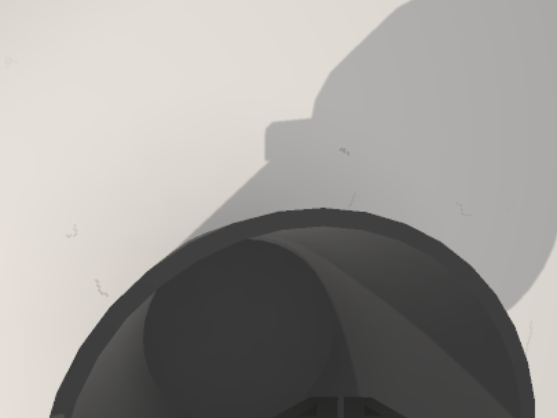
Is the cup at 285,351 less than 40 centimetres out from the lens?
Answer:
Yes
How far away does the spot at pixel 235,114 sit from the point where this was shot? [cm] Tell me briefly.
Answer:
That's 18.4 centimetres.
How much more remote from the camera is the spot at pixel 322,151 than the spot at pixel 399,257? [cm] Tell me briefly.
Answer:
Around 6.6 centimetres, I think.
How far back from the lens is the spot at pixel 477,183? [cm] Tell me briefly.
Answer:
About 20.1 centimetres from the camera.
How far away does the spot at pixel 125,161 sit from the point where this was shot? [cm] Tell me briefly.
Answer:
About 17.9 centimetres from the camera.
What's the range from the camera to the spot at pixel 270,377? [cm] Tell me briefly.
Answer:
Roughly 18.9 centimetres from the viewpoint.
